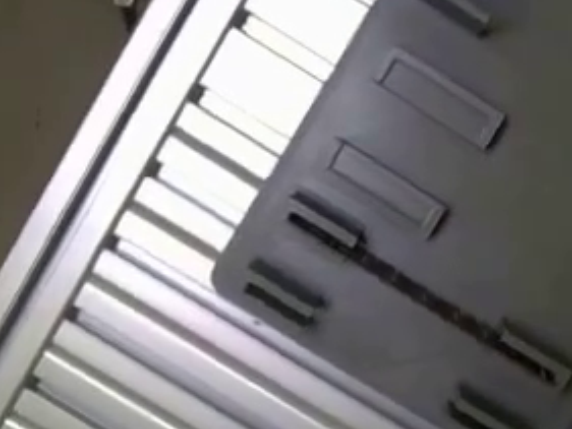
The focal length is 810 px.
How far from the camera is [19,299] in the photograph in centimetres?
40.0

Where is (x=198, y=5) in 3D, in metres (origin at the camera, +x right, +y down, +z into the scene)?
(-0.038, -0.094, 0.377)

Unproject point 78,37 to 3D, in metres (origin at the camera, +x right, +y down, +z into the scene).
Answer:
(-0.278, -0.240, 1.161)

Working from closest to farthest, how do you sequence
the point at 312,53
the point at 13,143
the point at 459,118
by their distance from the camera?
the point at 459,118 → the point at 312,53 → the point at 13,143

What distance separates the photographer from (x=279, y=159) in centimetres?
36.6

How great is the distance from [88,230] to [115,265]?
0.020 m

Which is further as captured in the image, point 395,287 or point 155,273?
point 155,273

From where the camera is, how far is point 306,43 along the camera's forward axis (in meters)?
0.367

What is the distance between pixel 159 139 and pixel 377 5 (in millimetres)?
116

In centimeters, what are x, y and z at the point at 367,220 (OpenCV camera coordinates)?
(3.7, 0.3, 36.1)

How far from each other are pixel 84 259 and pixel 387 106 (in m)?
0.158

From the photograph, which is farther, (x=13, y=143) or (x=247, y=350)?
(x=13, y=143)

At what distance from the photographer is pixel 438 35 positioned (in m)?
0.349

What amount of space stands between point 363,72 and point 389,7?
3.0 cm

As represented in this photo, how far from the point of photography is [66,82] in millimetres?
1171

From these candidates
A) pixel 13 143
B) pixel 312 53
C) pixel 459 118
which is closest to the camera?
pixel 459 118

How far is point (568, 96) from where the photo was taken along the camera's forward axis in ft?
1.122

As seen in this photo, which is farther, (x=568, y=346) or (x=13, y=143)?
(x=13, y=143)

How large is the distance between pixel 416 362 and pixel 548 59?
0.148 m

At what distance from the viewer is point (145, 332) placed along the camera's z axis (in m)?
0.391

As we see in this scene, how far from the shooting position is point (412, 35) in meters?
0.351

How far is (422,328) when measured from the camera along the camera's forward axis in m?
0.360

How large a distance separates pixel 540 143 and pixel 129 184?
18.8 centimetres
